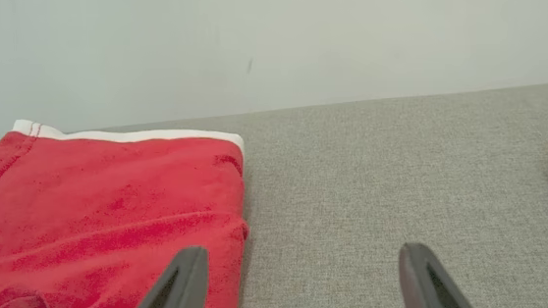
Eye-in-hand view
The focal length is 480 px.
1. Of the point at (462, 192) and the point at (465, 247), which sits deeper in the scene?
The point at (462, 192)
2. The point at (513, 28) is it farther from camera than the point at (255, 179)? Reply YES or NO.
YES
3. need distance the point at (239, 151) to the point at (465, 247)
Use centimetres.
14.8cm
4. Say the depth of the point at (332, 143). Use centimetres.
36.7cm
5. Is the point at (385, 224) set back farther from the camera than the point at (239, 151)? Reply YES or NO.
NO
